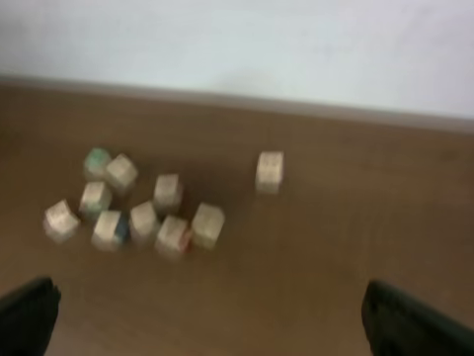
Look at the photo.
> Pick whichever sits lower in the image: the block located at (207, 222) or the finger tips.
the finger tips
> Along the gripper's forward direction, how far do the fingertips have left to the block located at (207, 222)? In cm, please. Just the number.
27.4
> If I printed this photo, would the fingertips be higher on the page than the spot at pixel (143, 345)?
yes
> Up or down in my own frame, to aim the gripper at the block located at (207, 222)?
down
